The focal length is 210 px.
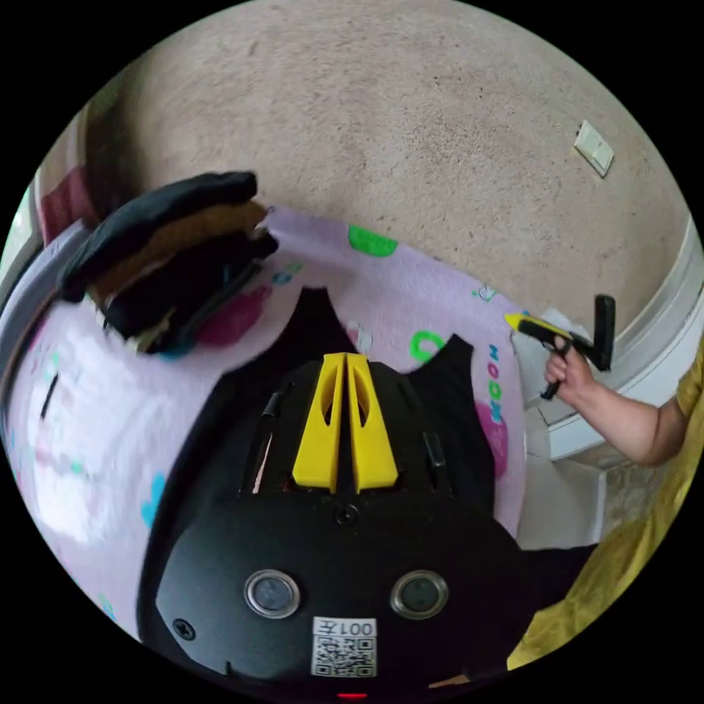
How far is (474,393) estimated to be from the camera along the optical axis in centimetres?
30.7

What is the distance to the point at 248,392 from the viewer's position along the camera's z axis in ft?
0.787

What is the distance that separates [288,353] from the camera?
0.282 meters

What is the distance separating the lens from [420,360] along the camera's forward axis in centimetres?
31.4

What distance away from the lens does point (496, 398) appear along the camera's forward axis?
0.309m

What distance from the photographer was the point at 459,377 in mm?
316

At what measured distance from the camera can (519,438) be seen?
28.1cm

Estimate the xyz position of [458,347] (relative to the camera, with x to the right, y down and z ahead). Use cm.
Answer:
(18.6, -1.7, 34.2)

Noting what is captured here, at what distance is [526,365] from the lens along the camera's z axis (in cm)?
37.2

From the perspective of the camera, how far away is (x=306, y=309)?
315 mm
